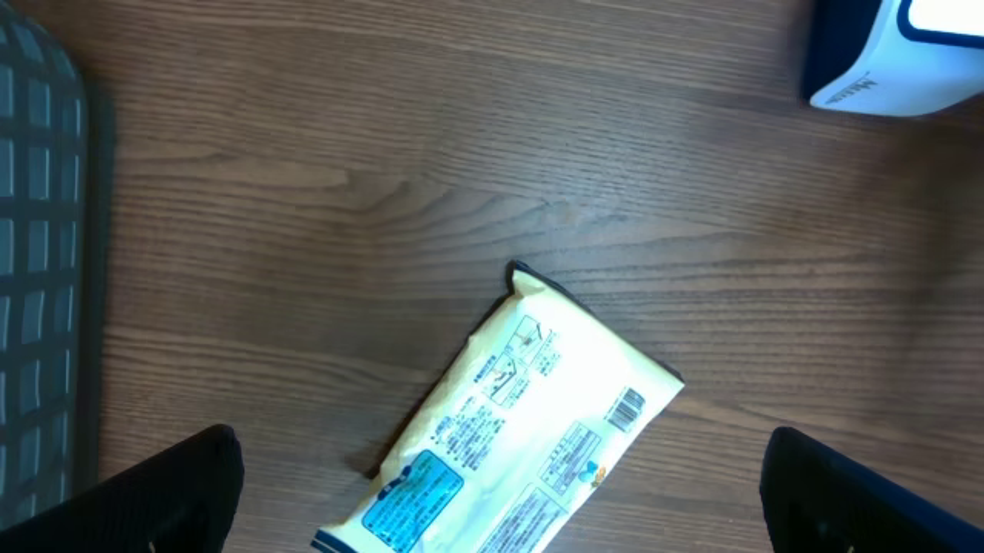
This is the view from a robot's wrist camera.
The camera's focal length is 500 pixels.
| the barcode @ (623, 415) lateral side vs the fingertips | right |
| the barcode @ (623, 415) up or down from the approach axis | down |
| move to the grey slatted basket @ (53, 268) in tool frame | 0.233 metres to the left / 0.038 metres down / 0.165 metres forward |
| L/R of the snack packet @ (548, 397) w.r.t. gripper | right |
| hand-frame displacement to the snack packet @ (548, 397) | 0.035 metres to the right / 0.136 metres down / 0.182 metres forward |
